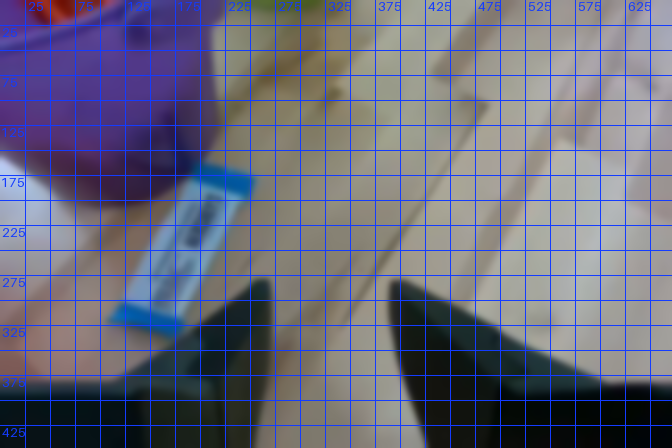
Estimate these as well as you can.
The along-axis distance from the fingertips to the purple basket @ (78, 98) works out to 48 millimeters.
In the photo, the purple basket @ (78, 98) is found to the left of the gripper.
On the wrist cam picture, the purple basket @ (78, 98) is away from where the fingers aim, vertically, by 49 millimeters up.
